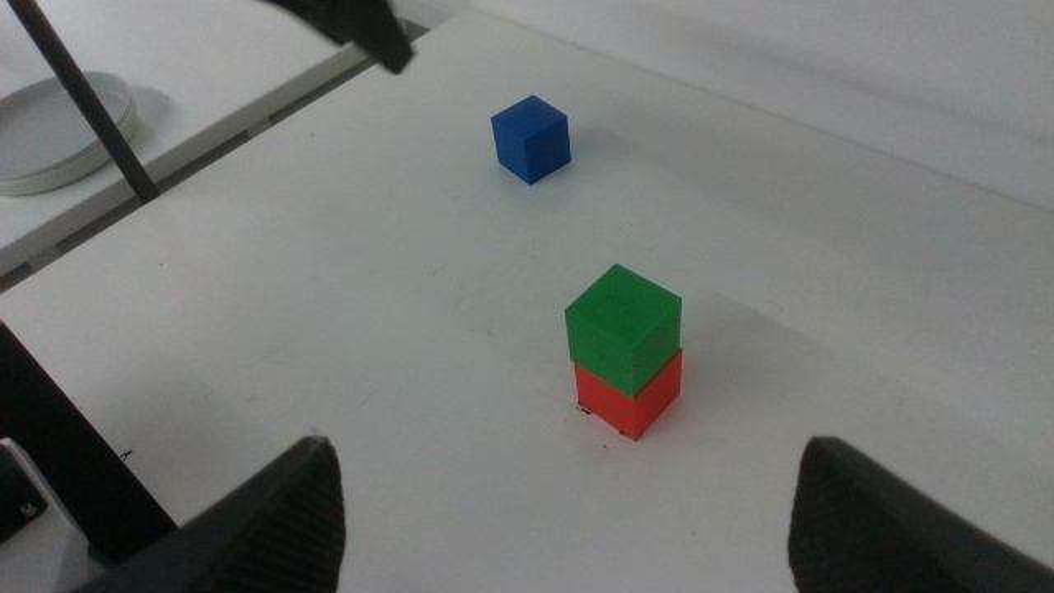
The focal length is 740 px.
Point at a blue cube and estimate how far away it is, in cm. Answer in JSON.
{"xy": [532, 140], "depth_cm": 65.6}
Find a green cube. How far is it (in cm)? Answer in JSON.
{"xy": [623, 315], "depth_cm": 43.5}
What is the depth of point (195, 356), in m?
0.591
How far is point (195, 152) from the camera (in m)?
0.809
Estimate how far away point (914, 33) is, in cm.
56.7
